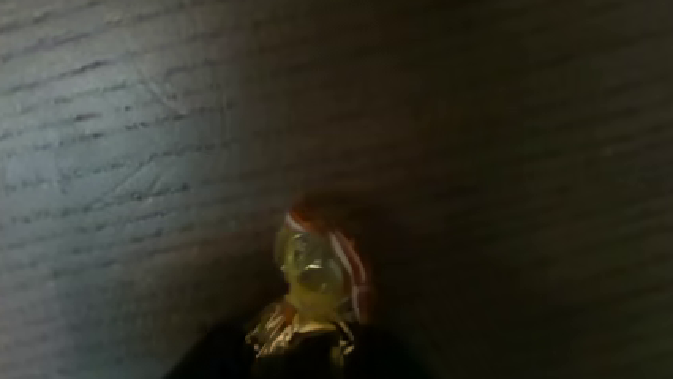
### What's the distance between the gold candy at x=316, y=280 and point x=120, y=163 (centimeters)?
4.0

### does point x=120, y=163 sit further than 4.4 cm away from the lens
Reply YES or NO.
YES

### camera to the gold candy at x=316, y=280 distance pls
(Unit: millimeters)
91

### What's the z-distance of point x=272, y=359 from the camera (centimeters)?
8.9

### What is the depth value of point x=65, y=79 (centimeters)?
8.4

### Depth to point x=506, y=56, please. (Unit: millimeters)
94

